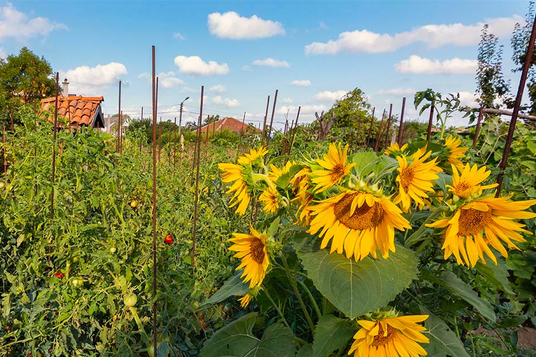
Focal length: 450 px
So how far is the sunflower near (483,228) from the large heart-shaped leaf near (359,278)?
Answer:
194 millimetres
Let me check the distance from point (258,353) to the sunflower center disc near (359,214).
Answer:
318 millimetres
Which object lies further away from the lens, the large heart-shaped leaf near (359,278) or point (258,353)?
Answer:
Point (258,353)
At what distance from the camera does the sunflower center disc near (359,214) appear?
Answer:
659 millimetres
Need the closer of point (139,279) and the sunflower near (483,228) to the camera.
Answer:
The sunflower near (483,228)
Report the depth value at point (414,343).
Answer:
671 millimetres
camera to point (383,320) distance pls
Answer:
654 millimetres
